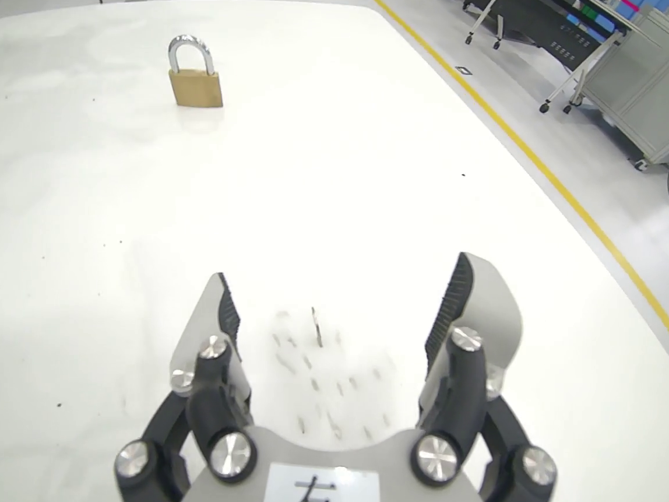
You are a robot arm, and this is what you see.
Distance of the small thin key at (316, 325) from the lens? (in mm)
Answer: 190 mm
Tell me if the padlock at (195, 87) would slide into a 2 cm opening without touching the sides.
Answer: no
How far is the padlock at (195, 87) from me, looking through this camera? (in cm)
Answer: 26.5 cm
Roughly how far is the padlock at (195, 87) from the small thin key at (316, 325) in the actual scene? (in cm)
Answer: 25.9 cm
